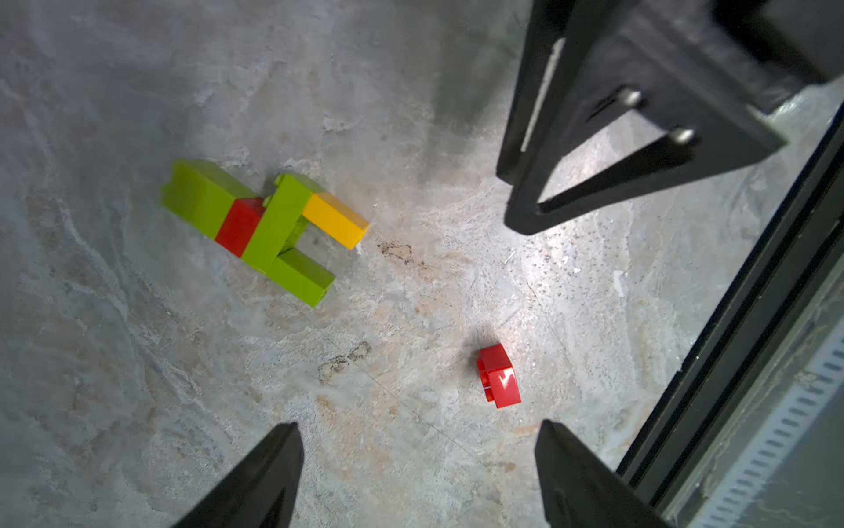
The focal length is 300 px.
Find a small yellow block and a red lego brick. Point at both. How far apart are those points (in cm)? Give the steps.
Small yellow block: pixel (326, 211), depth ≈ 19.6 cm
Red lego brick: pixel (247, 210), depth ≈ 19.3 cm
Difference in the image plane ≈ 5.1 cm
Depth difference = 19.6 - 19.3 = 0.3 cm
Total distance = √(difference in the image plane² + depth difference²) = √(5.1² + 0.3²) = 5.1 cm
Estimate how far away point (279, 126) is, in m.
0.206
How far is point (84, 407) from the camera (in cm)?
27.0
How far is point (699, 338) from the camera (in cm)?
24.6
